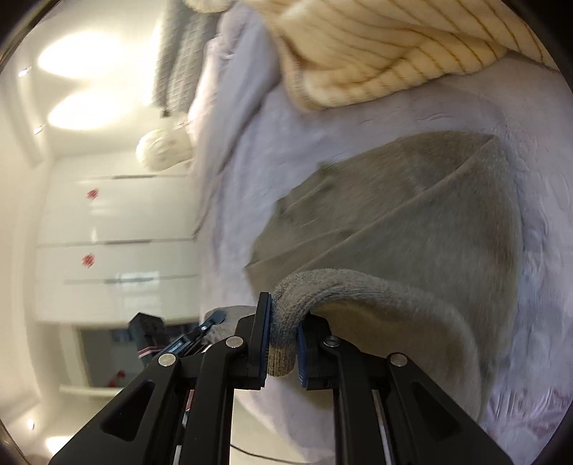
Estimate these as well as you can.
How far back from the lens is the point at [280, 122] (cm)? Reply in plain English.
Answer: The distance between the lens and the point at [280, 122] is 34 cm.
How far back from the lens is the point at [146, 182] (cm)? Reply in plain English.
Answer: The distance between the lens and the point at [146, 182] is 190 cm.
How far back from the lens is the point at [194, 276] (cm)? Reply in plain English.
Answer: The distance between the lens and the point at [194, 276] is 191 cm.
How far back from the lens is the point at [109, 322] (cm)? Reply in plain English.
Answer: The distance between the lens and the point at [109, 322] is 141 cm.
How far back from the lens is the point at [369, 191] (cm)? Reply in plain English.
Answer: The distance between the lens and the point at [369, 191] is 20 cm.
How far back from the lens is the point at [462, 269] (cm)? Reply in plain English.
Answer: The distance between the lens and the point at [462, 269] is 11 cm.
